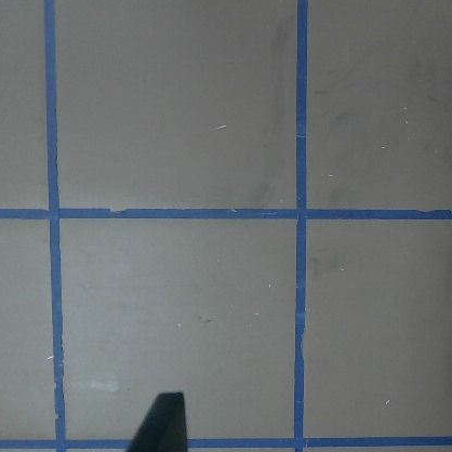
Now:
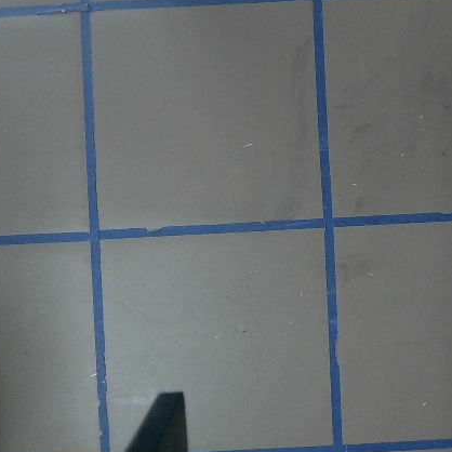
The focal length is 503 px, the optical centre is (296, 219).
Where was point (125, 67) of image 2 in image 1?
[92, 34]
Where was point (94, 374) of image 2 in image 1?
[51, 357]
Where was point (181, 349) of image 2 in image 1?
[141, 336]
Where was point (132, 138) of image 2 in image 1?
[97, 112]
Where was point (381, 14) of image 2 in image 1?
out of view
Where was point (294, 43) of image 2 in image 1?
[276, 20]
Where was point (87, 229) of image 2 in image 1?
[45, 207]
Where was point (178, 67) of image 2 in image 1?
[150, 38]
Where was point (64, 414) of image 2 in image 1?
[18, 396]
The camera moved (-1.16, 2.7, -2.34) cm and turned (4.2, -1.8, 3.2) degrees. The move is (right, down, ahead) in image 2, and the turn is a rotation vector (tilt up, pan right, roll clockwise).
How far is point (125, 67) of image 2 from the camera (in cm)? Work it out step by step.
In image 1: (92, 34)
Lens distortion: small
Without the rotation = (92, 34) rotated by (-4.2, 1.8, -3.2) degrees = (106, 87)
Disparity in y = 87 - 67 = 20 px
Pixels from centre = 87 - 219 = -132 px
Depth = (focal length * move down - pixels from centre * move ahead) / disparity = (503 * 2.7 - (-132) * (-2.34)) / 20 = (1358.1 - 308.88) / 20 = 1049.22 / 20 = 52.5 cm
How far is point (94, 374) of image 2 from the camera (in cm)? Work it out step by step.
In image 1: (51, 357)
Lens distortion: small
Without the rotation = (51, 357) rotated by (-4.2, 1.8, -3.2) degrees = (74, 408)
Disparity in y = 408 - 374 = 34 px
Pixels from centre = 408 - 219 = 189 px
Depth = (focal length * move down - pixels from centre * move ahead) / disparity = (503 * 2.7 - 189 * (-2.34)) / 34 = (1358.1 - (-442.26)) / 34 = 1800.36 / 34 = 53.0 cm
